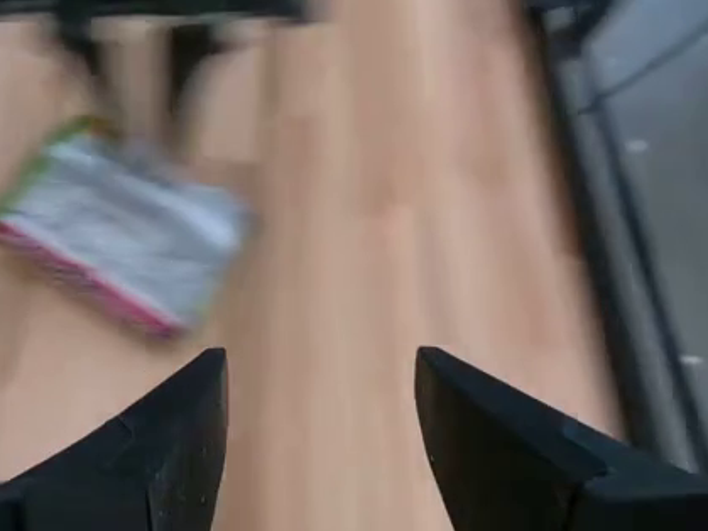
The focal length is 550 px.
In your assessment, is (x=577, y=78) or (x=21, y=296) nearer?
(x=21, y=296)

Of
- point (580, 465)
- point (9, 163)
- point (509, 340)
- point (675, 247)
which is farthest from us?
point (675, 247)

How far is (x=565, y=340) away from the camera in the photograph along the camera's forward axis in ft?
1.36

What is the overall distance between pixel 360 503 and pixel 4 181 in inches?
11.44

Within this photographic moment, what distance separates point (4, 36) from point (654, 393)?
1.690 feet

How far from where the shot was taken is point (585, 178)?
466 mm

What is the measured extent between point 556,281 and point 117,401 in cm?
32.2

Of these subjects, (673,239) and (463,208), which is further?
(673,239)

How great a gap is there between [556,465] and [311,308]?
0.29 metres

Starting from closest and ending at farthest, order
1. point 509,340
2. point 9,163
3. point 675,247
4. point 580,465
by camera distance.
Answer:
point 580,465 < point 9,163 < point 509,340 < point 675,247

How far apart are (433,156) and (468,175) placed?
31 mm

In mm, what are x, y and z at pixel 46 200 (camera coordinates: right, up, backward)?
(-172, 37, -287)

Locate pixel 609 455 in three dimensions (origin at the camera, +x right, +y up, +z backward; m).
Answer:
(0.030, -0.022, -0.069)

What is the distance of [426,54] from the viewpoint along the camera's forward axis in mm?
492

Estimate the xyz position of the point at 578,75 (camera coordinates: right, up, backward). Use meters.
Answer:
(0.198, 0.170, -0.524)

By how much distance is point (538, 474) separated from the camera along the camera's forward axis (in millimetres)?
70

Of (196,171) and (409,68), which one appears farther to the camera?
(409,68)

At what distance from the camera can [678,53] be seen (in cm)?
221.9

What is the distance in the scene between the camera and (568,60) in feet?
1.73

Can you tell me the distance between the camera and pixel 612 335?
0.42 metres

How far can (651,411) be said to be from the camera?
39.7 centimetres

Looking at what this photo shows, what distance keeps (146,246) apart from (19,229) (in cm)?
6.9

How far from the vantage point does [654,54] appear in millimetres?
2128
